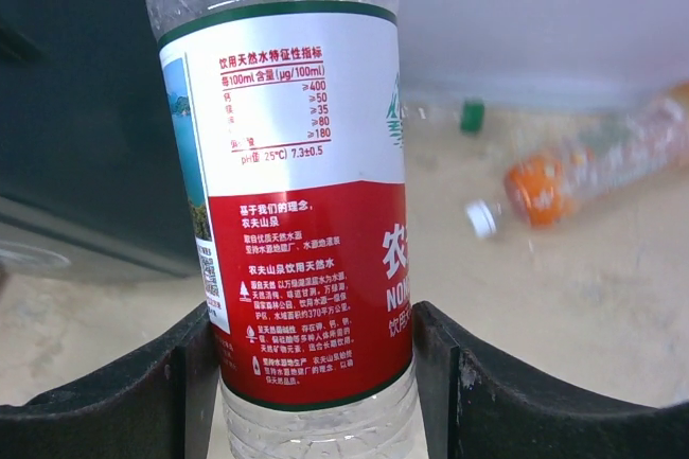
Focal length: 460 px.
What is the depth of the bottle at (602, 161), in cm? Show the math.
Real span ~ 5.5 cm
Endpoints: (588, 130), (615, 188)
Span in pixels = sqrt((615 - 588)**2 + (188 - 130)**2) = 64 px
Distance from the camera = focal length * real span / span in pixels = 460 * 5.5 / 64 = 39.5 cm
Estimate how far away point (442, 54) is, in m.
0.464
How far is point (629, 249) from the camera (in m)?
0.406
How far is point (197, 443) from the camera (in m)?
0.112
